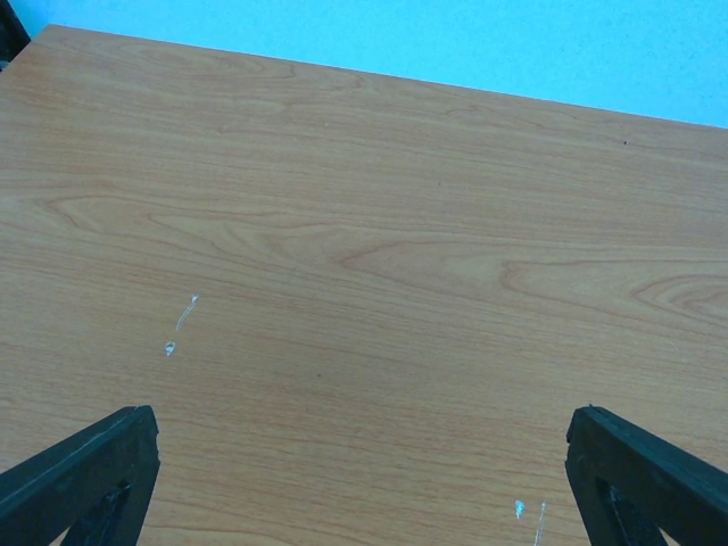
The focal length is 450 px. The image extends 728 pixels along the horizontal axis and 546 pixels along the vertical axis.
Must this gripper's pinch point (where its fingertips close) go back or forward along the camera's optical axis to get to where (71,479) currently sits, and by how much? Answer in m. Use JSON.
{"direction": "back", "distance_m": 0.027}

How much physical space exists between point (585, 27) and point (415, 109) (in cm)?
14.4

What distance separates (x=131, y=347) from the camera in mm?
248

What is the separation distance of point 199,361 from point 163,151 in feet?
0.562

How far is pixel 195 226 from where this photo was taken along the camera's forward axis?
295mm

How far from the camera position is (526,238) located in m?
0.314

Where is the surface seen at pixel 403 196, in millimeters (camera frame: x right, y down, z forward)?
(32, -58, 325)

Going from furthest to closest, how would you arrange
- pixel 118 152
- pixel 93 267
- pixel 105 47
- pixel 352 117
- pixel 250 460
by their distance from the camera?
pixel 105 47 > pixel 352 117 > pixel 118 152 > pixel 93 267 > pixel 250 460

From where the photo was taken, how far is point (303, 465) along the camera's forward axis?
22.4 cm

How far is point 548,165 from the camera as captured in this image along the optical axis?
35.5cm

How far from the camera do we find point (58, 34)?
0.395 meters

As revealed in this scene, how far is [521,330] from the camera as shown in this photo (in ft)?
0.900

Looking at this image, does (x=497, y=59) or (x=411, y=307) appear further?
(x=497, y=59)

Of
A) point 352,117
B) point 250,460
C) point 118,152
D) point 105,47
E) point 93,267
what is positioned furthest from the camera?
point 105,47

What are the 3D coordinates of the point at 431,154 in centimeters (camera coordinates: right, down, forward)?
(5.7, -9.6, 35.1)

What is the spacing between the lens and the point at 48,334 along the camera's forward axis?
24.8 centimetres

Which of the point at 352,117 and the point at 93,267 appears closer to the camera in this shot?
the point at 93,267

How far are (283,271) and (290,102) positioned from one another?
16.6 centimetres

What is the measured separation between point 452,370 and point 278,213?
155 mm

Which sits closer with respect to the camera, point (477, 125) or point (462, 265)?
point (462, 265)

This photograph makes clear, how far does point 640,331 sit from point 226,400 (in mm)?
256

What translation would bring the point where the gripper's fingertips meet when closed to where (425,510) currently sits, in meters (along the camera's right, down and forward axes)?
(0.032, 0.081, 0.122)

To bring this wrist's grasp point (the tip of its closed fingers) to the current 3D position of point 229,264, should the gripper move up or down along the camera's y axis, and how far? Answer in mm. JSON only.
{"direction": "up", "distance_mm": 41}

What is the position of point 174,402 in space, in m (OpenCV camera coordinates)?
(-0.098, 0.067, 0.235)

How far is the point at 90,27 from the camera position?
15.76 inches

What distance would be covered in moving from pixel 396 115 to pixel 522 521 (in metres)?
0.302

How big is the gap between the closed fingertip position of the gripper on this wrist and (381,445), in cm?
14.7
